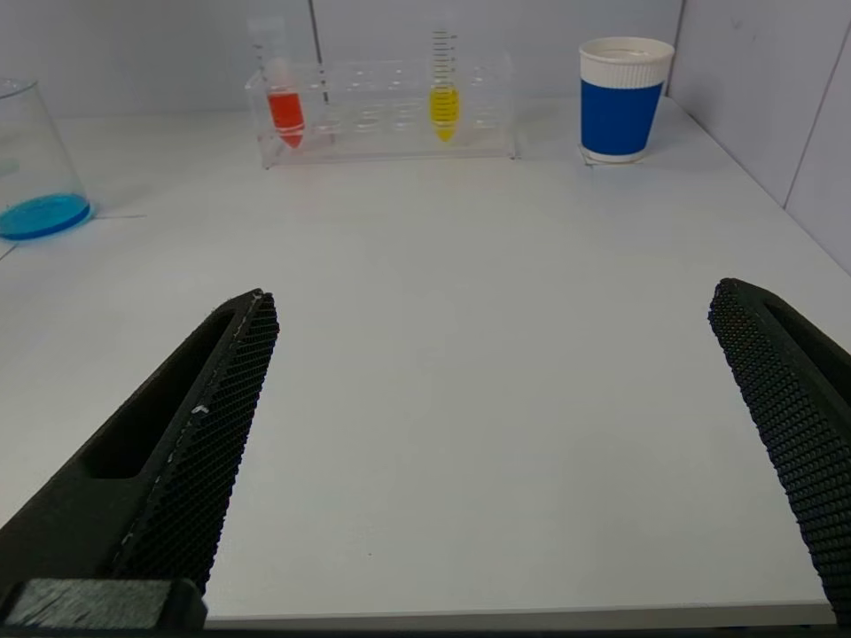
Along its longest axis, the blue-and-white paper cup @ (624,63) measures 0.11 metres.
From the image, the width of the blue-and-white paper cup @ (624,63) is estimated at 0.06 metres.
